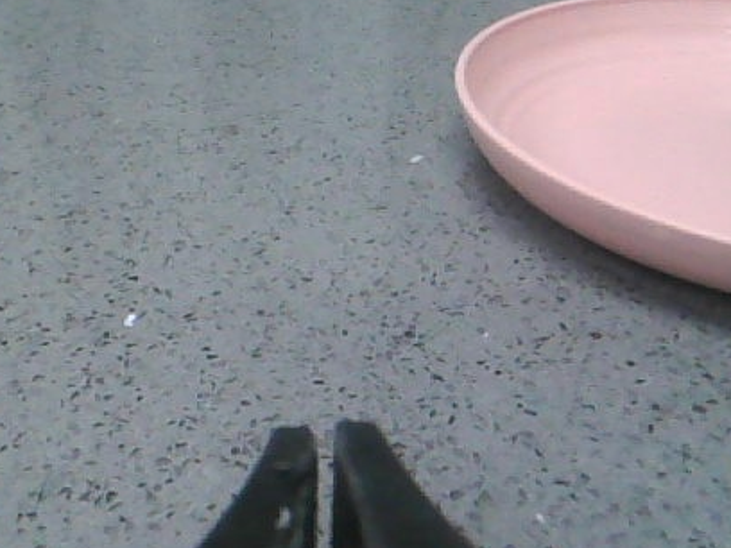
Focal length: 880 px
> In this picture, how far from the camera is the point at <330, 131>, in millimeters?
312 mm or so.
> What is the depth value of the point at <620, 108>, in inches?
12.7 in, roughly.
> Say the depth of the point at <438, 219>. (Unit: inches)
10.3 in from the camera.
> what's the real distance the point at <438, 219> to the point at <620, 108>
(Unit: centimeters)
They're about 10.0 cm apart.
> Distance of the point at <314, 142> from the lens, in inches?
It's roughly 11.9 in from the lens.
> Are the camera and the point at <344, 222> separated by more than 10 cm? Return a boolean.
True
